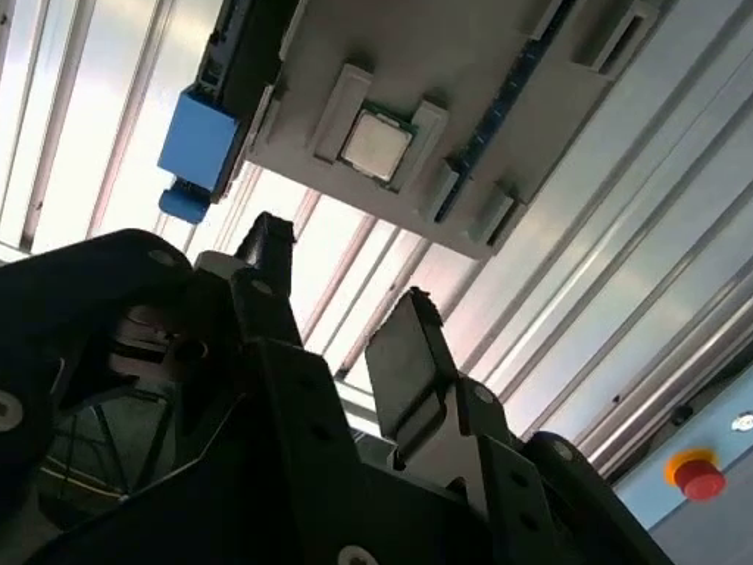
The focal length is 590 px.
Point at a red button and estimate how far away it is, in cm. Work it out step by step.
Position in the image: (702, 483)
Edges: (683, 464), (715, 496)
Apparent size = √((715 - 683)² + (496 - 464)²) = 45 px
Actual size ≈ 3.0 cm
Distance from the camera = focal length × actual size / apparent size = 590 × 3.0 / 45 = 39.3 cm
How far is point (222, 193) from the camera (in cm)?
20.8
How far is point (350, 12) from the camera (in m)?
0.306
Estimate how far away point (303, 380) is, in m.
0.089
